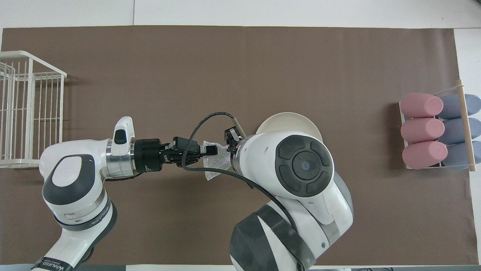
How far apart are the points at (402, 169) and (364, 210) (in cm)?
18.4
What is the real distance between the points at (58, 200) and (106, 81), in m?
0.55
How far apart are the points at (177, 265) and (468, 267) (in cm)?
91.6
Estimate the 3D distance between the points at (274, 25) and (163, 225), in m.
0.77
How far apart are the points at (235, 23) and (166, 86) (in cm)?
32.7
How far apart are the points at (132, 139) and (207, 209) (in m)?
0.38
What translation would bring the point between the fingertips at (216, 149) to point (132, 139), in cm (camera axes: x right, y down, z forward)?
-18.1, -2.5, -4.2
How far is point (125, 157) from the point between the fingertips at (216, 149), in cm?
19.6
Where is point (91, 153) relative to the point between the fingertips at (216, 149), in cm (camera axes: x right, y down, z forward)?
-24.6, 0.2, -8.4
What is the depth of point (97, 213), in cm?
50.0
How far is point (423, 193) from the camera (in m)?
0.84
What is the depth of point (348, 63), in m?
0.89
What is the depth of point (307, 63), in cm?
88.6
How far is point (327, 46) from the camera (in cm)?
89.1
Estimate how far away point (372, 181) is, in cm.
84.3
